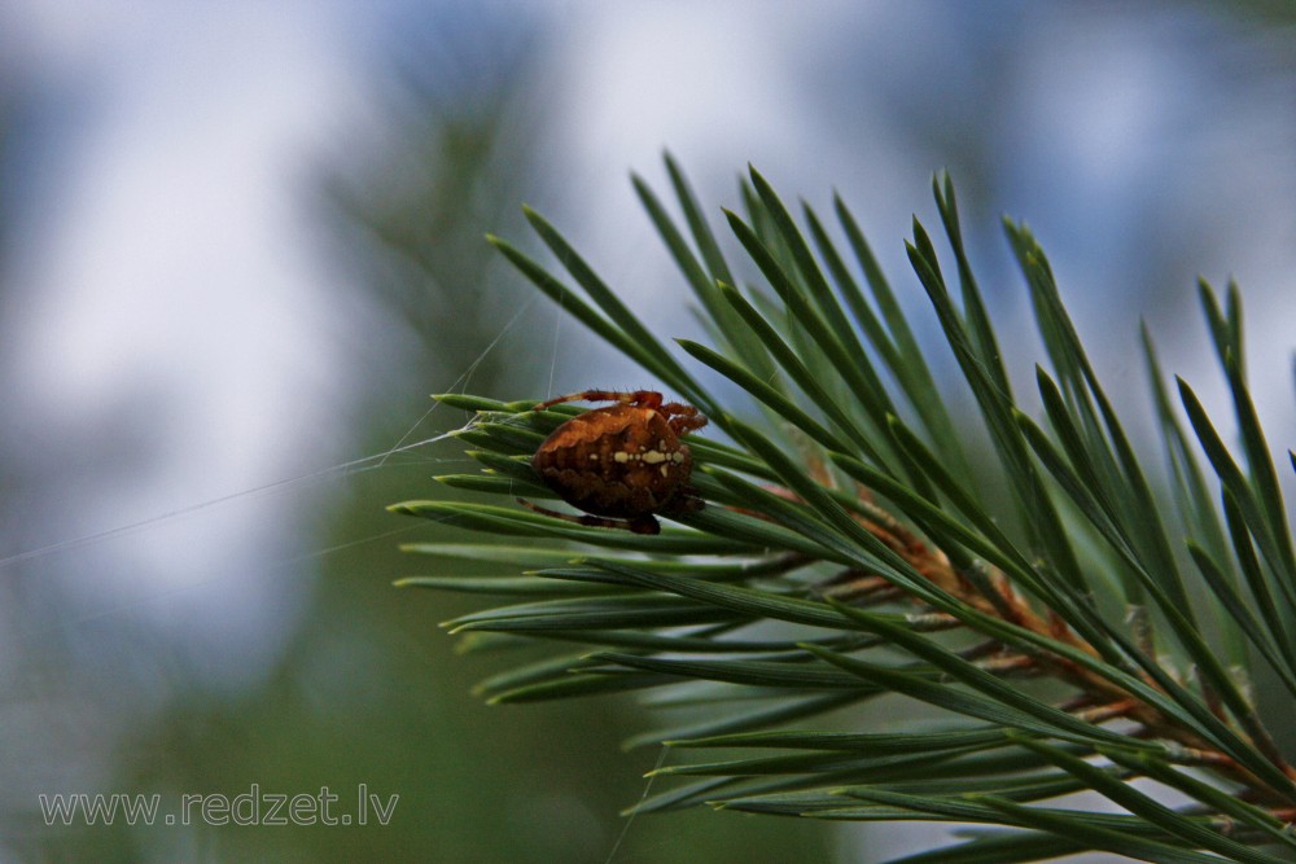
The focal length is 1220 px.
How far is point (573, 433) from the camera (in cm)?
10.3
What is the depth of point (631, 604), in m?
0.11
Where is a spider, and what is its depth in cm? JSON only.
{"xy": [620, 460], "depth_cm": 10.2}
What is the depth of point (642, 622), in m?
0.11
